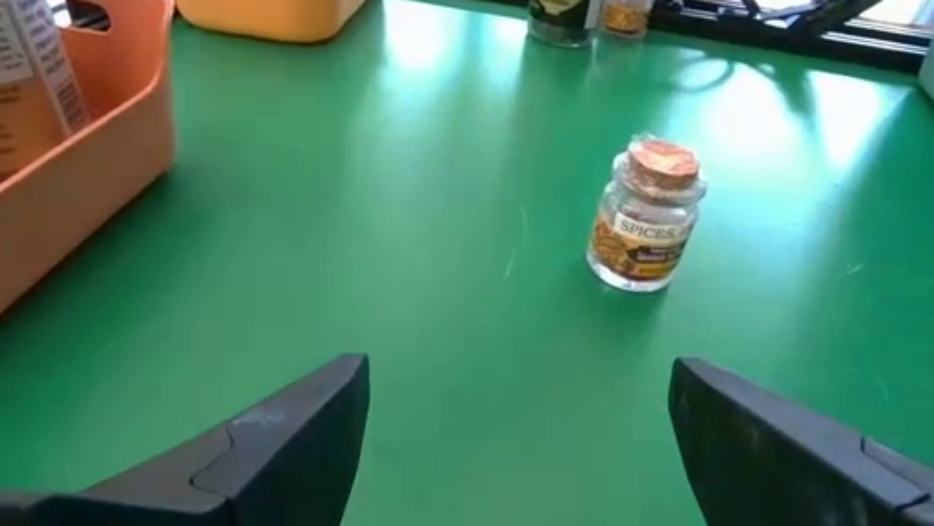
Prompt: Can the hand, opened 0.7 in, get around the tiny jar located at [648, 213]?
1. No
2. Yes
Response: 1

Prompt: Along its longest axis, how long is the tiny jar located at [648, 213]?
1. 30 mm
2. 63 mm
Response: 2

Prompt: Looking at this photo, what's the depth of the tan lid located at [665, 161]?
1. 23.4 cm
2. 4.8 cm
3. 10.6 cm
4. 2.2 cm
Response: 1

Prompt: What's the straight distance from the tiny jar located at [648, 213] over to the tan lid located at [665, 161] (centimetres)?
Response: 2.1 cm

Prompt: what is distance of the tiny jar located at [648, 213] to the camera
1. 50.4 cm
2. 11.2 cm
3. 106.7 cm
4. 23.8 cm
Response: 4

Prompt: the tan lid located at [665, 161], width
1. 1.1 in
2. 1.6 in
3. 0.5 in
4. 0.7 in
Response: 1

